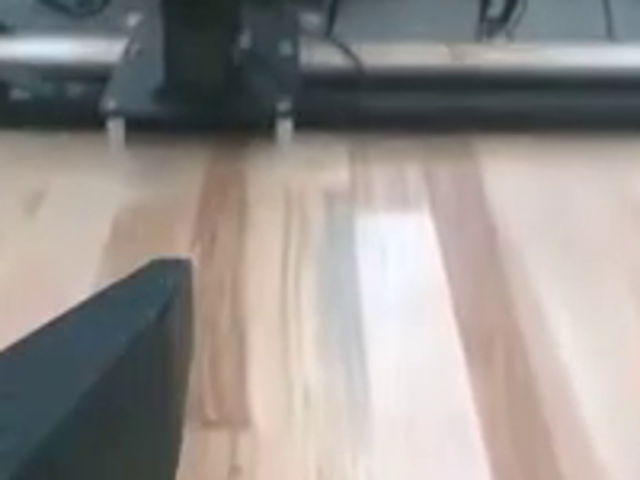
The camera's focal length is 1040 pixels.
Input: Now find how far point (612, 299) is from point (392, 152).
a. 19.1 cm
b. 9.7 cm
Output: a
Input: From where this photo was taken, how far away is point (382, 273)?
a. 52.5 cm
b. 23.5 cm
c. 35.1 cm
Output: a
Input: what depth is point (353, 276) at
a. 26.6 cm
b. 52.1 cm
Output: b
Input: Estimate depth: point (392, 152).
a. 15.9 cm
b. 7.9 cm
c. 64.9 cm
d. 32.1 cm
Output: c
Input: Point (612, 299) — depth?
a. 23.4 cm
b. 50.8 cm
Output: b
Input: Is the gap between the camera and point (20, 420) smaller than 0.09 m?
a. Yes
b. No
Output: a
